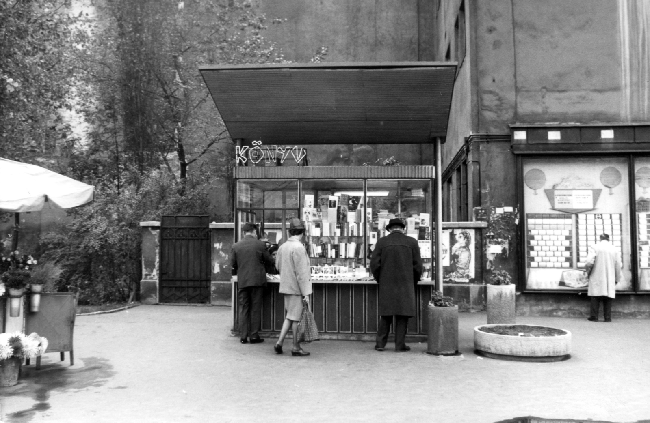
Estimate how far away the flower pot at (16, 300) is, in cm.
732.8
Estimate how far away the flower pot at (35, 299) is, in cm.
753.1
